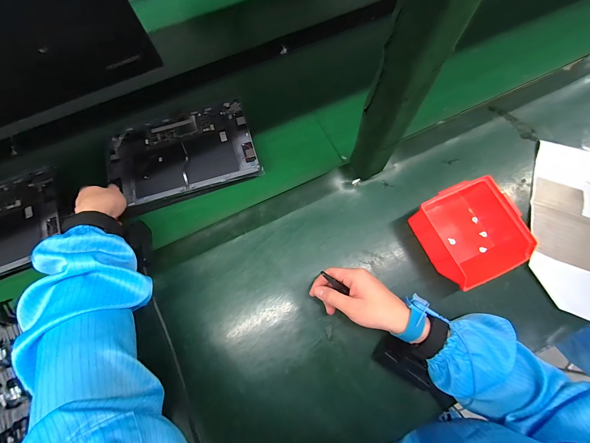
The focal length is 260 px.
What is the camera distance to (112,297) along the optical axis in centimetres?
28.3

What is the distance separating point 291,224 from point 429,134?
0.290 m

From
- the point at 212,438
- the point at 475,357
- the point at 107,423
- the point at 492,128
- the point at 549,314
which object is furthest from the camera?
the point at 492,128

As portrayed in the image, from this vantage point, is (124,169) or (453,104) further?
(453,104)

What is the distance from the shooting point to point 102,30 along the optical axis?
39.6cm

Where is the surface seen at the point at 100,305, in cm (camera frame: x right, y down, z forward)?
(-20.2, 8.8, 27.0)

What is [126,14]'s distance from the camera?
402 millimetres

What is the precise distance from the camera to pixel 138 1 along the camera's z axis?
618 mm

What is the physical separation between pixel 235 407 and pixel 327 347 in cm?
15.4

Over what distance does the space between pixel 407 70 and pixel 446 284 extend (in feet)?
1.063

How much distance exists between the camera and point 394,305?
33.5 cm

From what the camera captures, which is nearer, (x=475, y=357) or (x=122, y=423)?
(x=122, y=423)

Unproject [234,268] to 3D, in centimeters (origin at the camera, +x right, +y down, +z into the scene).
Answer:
(-9.9, 7.6, 42.1)

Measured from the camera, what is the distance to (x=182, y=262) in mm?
429

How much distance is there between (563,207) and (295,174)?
47.8 cm

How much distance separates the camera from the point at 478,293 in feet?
1.351

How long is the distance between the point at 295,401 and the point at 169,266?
0.925 feet

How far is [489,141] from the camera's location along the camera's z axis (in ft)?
1.574

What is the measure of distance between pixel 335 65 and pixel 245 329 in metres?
0.448

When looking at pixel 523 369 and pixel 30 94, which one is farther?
pixel 30 94

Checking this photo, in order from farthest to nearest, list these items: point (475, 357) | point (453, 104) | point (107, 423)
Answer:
point (453, 104) → point (475, 357) → point (107, 423)

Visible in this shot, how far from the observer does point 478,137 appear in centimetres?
48.2

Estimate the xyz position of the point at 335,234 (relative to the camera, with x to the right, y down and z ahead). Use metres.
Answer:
(0.067, 0.022, 0.427)
